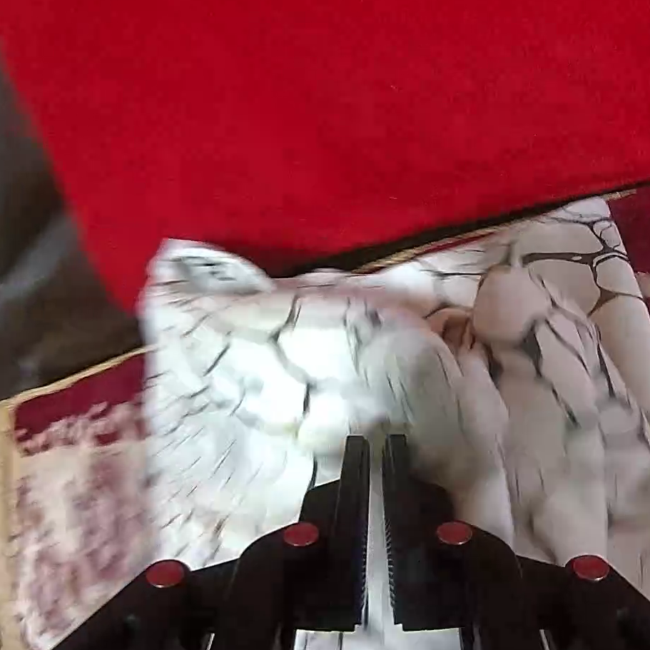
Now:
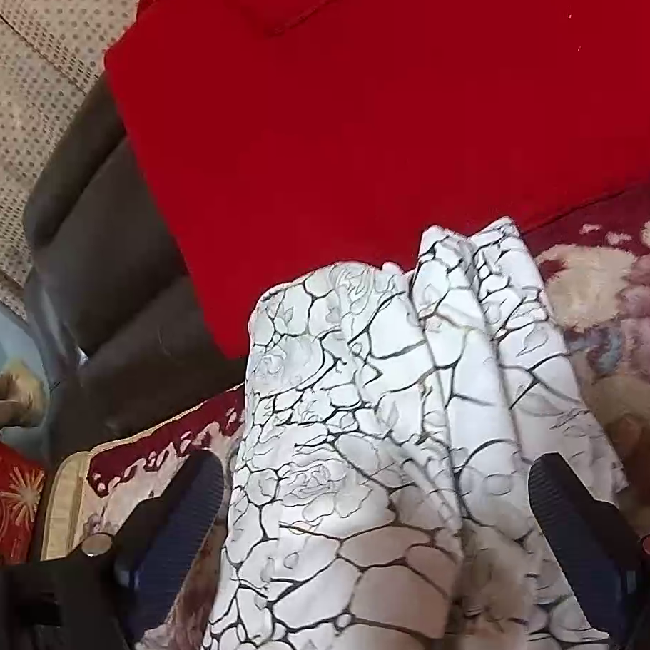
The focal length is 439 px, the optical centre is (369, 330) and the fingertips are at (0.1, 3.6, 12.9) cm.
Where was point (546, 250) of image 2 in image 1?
[648, 274]
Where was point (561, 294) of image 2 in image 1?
out of view
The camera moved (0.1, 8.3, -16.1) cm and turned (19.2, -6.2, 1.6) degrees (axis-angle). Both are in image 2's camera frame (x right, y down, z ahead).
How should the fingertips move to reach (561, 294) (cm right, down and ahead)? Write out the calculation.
Same point in image 1: out of view, so can't triangulate
Depth ≈ 26.7 cm
Right of the camera ≈ 12.5 cm
Down from the camera ≈ -2.4 cm
From the fingertips = (right, down, depth) - fingertips = (12.5, -2.4, 26.7) - (0.1, 3.6, 12.9) = (12.4, -6.0, 13.8) cm
Between the fingers? no
